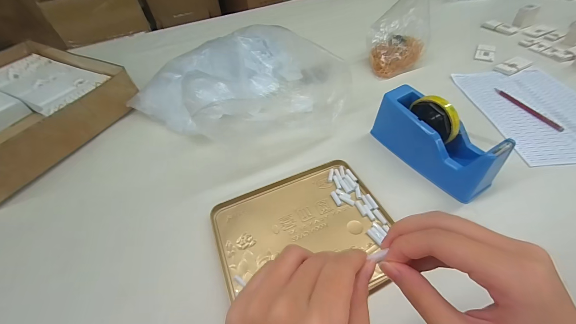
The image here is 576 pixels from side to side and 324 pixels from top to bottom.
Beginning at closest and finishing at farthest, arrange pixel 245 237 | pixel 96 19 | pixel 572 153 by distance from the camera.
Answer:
1. pixel 245 237
2. pixel 572 153
3. pixel 96 19

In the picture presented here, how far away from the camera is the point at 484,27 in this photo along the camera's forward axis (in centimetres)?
78.2

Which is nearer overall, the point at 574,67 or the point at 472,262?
the point at 472,262

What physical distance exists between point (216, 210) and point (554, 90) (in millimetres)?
749

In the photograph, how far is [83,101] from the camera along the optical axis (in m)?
0.522

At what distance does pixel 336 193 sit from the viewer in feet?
1.349

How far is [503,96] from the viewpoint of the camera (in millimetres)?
547

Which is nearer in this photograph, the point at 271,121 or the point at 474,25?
the point at 271,121

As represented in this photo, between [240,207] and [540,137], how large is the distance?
562 mm

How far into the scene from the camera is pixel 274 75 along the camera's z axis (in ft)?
2.008

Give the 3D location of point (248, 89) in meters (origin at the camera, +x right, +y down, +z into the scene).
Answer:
(-0.090, -0.165, 0.570)

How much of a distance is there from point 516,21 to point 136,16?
6.122 feet

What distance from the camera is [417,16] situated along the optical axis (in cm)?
60.8

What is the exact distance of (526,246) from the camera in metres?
0.125

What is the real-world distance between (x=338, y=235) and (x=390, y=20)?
574 mm

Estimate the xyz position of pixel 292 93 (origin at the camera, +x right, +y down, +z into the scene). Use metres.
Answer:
(0.010, -0.162, 0.588)

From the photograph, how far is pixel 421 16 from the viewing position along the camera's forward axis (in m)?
0.608

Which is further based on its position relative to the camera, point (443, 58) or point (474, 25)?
point (474, 25)

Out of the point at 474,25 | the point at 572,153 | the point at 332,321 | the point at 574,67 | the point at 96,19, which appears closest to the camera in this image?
the point at 332,321

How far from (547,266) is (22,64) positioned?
1238 mm

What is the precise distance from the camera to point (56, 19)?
1325 mm

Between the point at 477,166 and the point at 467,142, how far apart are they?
66mm

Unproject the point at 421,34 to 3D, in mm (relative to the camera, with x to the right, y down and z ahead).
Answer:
(335, -321, 629)
